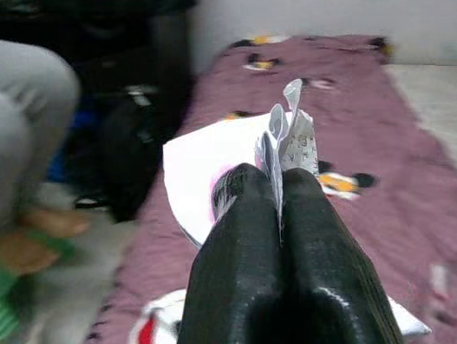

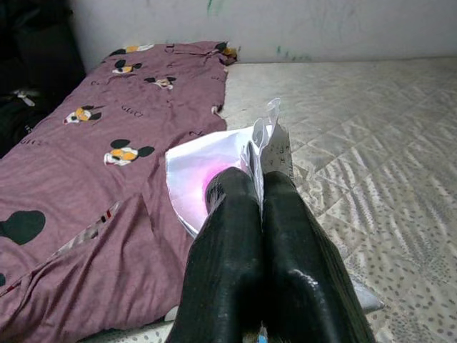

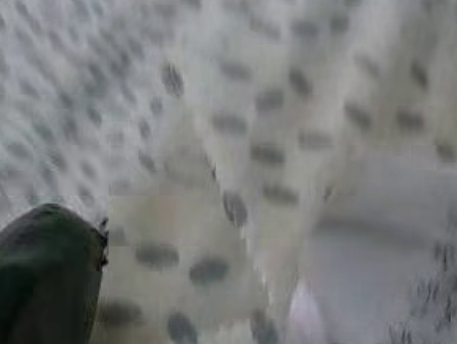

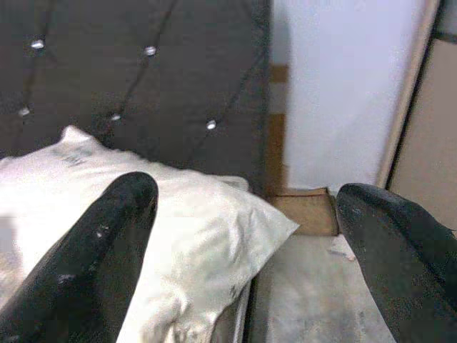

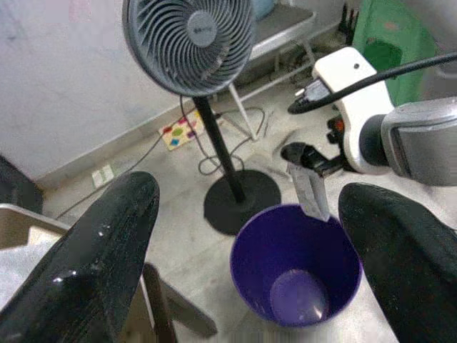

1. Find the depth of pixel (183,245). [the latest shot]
Along the camera's viewing axis, pixel (183,245) is 100.8 cm out.
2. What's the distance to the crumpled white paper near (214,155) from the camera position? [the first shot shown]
From where the picture was taken, the crumpled white paper near (214,155) is about 12.9 cm away.
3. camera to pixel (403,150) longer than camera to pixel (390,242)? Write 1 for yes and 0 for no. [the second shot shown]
1
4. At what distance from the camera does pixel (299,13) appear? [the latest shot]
The camera is separated from pixel (299,13) by 112.3 cm.
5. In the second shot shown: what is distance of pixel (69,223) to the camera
From where the picture was taken, pixel (69,223) is about 58.9 cm away.
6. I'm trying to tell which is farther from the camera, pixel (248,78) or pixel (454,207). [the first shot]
Depth comparison of pixel (248,78) and pixel (454,207): the farther is pixel (248,78).
